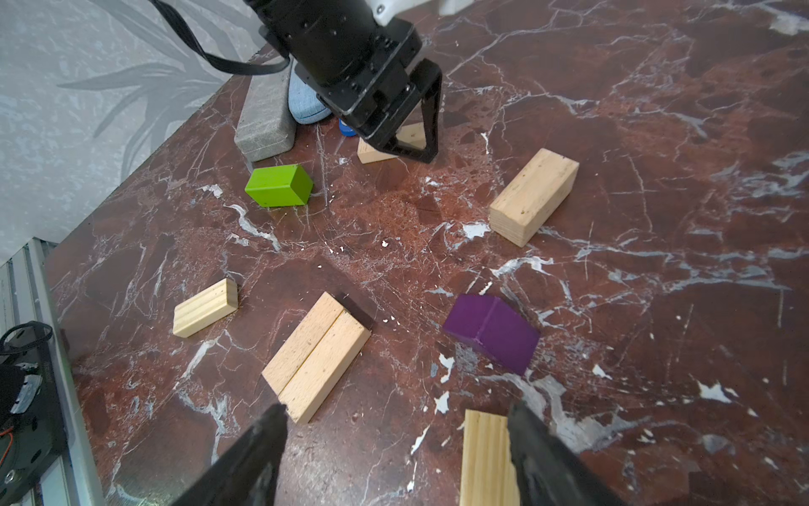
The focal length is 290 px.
[request] Hit the grey oblong case at (x=264, y=118) sideways toward the nearest side edge of the frame. Which way is that, right or left?
[reply] left
[request] For someone facing the camera, would it be right to tell them the lime-green brick at (x=278, y=186) is on their left compared to the purple block at (x=492, y=333)?
[reply] no
[request] In the picture, is moving to the lime-green brick at (x=278, y=186) from the centre a move towards or away from the left edge?
[reply] towards
[request] Subtracting the camera distance of the purple block at (x=492, y=333) from that of the lime-green brick at (x=278, y=186), is the result negative or positive?
[reply] positive
[request] Which of the lime-green brick at (x=278, y=186) or the purple block at (x=492, y=333) sits with a smaller gap to the image's upper border?
[reply] the lime-green brick
